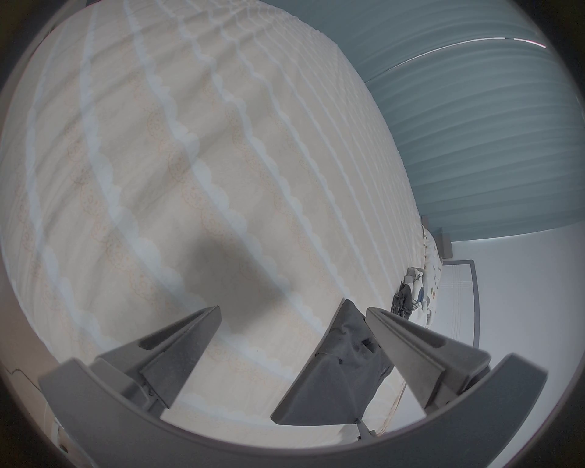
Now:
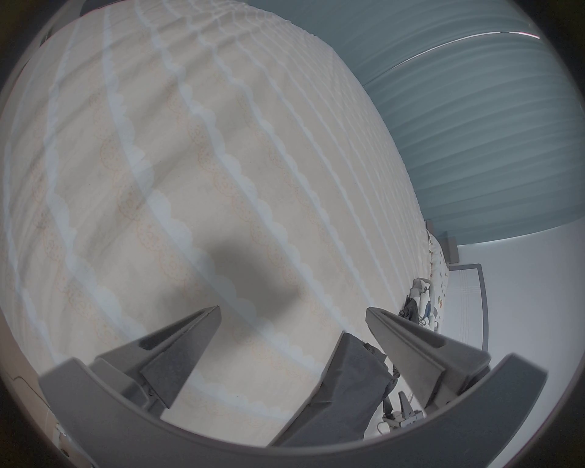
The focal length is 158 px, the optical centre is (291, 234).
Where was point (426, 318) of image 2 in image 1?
[419, 303]
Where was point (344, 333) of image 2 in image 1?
[345, 299]
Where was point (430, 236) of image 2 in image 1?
[424, 230]
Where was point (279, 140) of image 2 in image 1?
[294, 129]
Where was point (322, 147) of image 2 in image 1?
[329, 138]
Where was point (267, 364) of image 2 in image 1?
[284, 320]
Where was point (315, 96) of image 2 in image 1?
[322, 92]
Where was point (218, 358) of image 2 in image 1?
[244, 310]
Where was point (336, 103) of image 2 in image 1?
[340, 99]
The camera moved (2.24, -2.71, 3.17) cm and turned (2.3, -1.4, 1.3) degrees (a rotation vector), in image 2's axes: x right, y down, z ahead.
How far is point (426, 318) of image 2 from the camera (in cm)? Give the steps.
Match in image 1: (419, 303)
Lens distortion: too large to triangulate
Depth ≈ 37.0 cm
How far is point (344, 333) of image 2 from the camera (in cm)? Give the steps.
Match in image 1: (345, 299)
Lens distortion: too large to triangulate
Depth ≈ 20.7 cm
